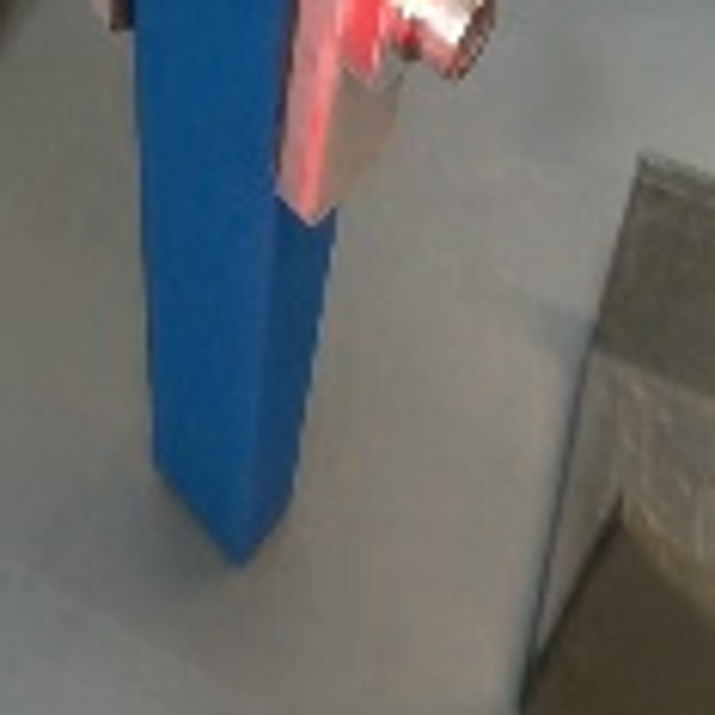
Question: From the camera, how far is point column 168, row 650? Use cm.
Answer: 23.0 cm

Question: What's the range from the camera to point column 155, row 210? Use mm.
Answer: 178 mm

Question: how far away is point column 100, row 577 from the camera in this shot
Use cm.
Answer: 23.5 cm

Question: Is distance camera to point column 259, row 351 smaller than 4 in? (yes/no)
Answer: no

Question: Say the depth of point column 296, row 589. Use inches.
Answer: 9.4 in

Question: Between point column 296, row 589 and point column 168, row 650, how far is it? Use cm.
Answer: 3.3 cm

